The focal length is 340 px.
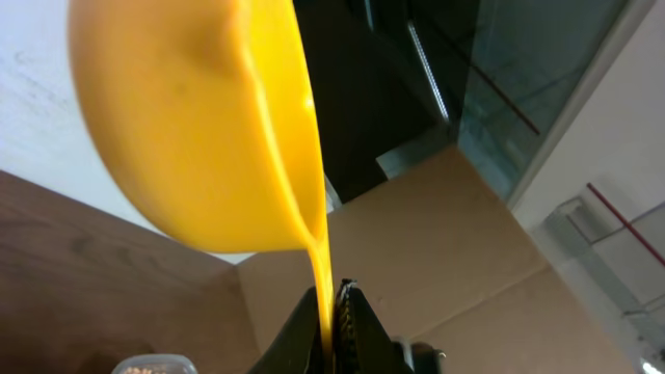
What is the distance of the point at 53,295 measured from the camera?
444 mm

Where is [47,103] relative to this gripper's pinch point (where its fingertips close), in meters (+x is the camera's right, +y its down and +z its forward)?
(-0.360, -0.139, 0.322)

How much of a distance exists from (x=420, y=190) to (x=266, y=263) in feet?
1.674

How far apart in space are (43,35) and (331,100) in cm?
51.2

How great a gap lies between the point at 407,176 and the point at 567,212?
189.0 centimetres

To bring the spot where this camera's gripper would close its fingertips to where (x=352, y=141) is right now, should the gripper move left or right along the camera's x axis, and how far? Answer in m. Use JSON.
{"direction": "right", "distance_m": 0.044}

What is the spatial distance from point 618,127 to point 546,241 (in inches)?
56.21

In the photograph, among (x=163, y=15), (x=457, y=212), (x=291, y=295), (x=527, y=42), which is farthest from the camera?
(x=527, y=42)

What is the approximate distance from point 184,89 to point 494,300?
88.8 cm

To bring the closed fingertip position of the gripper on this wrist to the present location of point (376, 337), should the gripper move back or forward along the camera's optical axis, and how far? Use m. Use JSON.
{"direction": "back", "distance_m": 0.029}

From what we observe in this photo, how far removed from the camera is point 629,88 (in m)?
1.041

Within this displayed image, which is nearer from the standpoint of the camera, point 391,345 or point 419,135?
point 391,345

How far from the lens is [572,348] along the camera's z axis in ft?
2.372

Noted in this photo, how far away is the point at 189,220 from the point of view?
0.072 meters

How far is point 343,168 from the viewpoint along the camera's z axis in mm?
931

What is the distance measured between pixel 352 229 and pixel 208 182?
92.4cm

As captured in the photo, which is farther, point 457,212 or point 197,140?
point 457,212

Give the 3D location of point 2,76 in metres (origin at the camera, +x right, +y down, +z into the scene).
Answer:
(-0.372, -0.124, 0.374)

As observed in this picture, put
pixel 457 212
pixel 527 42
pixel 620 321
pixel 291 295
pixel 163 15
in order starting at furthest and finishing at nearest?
1. pixel 620 321
2. pixel 527 42
3. pixel 291 295
4. pixel 457 212
5. pixel 163 15

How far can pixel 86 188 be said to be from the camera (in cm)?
55.3

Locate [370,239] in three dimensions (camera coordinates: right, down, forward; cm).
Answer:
(9.6, 14.6, 95.3)

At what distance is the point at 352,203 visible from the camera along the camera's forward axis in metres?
1.018

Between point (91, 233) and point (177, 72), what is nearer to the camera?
point (177, 72)

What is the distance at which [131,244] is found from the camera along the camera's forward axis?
64.1 centimetres

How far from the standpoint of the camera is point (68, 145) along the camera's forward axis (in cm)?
47.6

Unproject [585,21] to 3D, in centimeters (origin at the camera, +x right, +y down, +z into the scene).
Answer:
(90.3, -60.2, 121.0)

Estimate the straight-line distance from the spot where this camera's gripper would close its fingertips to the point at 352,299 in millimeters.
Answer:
15
